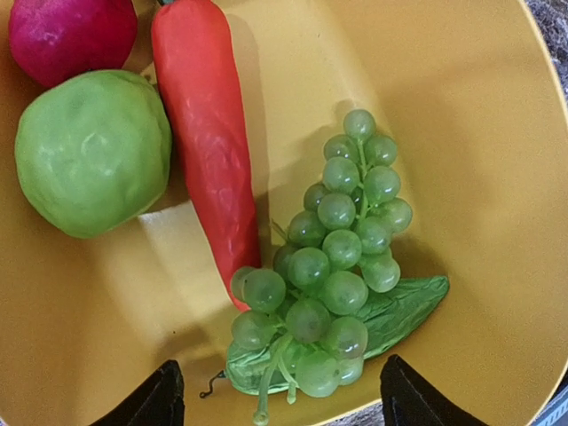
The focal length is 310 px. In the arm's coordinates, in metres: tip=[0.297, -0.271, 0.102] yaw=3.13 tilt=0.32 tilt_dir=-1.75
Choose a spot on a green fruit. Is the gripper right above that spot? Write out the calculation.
Green fruit: at (93, 138)
Spot straight below the gripper: (279, 338)
Offset right in the picture ~ -0.069 m
Offset up in the picture ~ 0.083 m
Picture right, in the arm's axes = (cos(yaw), sin(yaw)) = (cos(3.13), sin(3.13)) = (-1.000, 0.012)
Picture up, in the arm's axes = (-sin(yaw), cos(yaw)) = (-0.012, -1.000)
Move = offset right * picture right + offset up * picture up = -0.069 * (-1.000, 0.012) + 0.083 * (-0.012, -1.000) = (0.068, -0.084) m
Goal = tip + move = (0.297, -0.271) + (0.068, -0.084) = (0.365, -0.355) m
Distance to move = sqrt(0.068**2 + (-0.084)**2) = 0.108 m
Lined up (within 0.02 m)? 0.108 >= 0.02, so no
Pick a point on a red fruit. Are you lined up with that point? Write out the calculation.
Red fruit: at (62, 39)
Spot straight below the gripper: (279, 338)
Offset right in the picture ~ -0.100 m
Offset up in the picture ~ 0.137 m
Picture right, in the arm's axes = (cos(yaw), sin(yaw)) = (cos(3.13), sin(3.13)) = (-1.000, 0.012)
Picture up, in the arm's axes = (-sin(yaw), cos(yaw)) = (-0.012, -1.000)
Move = offset right * picture right + offset up * picture up = -0.100 * (-1.000, 0.012) + 0.137 * (-0.012, -1.000) = (0.098, -0.138) m
Goal = tip + move = (0.297, -0.271) + (0.098, -0.138) = (0.395, -0.409) m
Distance to move = sqrt(0.098**2 + (-0.138)**2) = 0.169 m
Lined up (within 0.02 m)? 0.169 >= 0.02, so no
